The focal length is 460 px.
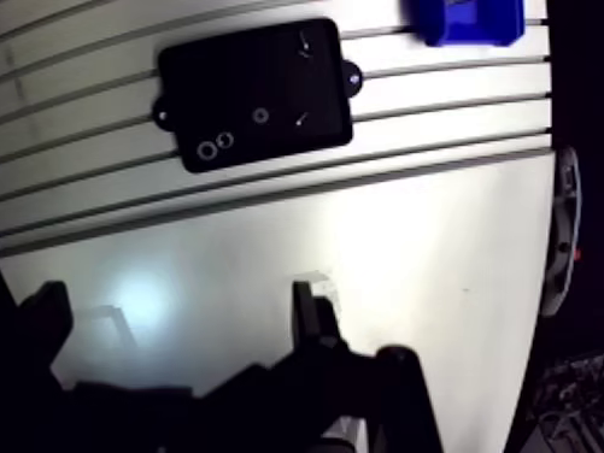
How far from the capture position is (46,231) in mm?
550

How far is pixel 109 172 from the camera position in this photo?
0.530 m

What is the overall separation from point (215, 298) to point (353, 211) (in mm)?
216

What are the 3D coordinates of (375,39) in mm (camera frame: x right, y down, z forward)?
(88, -216, 499)

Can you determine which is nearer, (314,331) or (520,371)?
(314,331)

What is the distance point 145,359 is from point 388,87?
1.662ft

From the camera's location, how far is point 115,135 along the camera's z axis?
0.510 metres

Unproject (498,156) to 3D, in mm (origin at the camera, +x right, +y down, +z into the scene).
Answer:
(265, -95, 576)

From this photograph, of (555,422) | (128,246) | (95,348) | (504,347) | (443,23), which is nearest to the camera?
(443,23)

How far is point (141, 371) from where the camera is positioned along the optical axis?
64.6cm

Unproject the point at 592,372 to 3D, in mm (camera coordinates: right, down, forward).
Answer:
(1677, 809, 2159)

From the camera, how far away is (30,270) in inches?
21.89

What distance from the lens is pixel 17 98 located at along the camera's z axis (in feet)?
1.540

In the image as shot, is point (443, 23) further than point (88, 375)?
No

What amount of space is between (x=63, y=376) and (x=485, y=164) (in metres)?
0.702

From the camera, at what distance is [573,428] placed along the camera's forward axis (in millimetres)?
2007

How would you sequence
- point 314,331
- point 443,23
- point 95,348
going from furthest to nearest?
point 95,348, point 443,23, point 314,331

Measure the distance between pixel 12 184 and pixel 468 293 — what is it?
657 millimetres

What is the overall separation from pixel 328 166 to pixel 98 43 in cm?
31.3

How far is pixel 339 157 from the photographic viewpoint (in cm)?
55.7

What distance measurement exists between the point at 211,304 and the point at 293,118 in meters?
0.270

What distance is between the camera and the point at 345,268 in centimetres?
61.3

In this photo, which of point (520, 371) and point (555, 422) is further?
point (555, 422)
